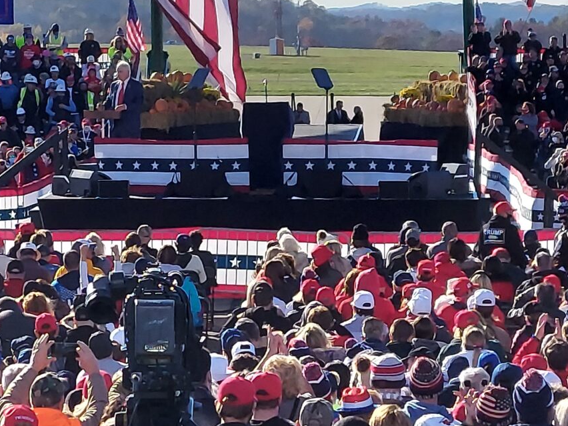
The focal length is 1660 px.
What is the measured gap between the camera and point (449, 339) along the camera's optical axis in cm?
1154

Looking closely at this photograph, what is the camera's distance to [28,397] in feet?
25.8

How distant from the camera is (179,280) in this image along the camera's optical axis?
6.24 m

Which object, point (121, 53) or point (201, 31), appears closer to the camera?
point (201, 31)

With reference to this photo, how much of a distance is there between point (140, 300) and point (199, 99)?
23033 millimetres

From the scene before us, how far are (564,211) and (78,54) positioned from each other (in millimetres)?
19610

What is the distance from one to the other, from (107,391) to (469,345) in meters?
2.19

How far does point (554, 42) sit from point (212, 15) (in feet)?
51.1

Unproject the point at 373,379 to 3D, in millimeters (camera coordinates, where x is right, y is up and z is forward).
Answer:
(439, -820, 8274)

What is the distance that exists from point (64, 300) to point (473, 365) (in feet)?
16.9

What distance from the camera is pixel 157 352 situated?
17.8ft

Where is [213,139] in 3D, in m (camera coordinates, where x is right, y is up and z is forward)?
(-1.11, 1.16, 26.03)

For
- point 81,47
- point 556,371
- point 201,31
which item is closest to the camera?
point 556,371

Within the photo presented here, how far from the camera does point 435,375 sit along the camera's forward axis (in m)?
7.70

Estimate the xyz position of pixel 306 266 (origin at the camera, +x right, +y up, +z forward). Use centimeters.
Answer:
(21, -51, 1585)

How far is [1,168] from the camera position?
84.8 feet

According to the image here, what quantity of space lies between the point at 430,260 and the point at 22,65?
72.8 feet

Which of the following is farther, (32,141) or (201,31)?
(32,141)

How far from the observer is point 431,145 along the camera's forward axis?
85.7 feet

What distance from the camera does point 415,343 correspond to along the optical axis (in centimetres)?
1051

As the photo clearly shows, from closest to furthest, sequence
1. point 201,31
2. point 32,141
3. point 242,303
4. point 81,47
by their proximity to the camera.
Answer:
point 242,303 → point 201,31 → point 32,141 → point 81,47

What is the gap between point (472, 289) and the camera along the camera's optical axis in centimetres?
1307

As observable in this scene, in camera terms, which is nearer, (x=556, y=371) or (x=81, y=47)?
(x=556, y=371)
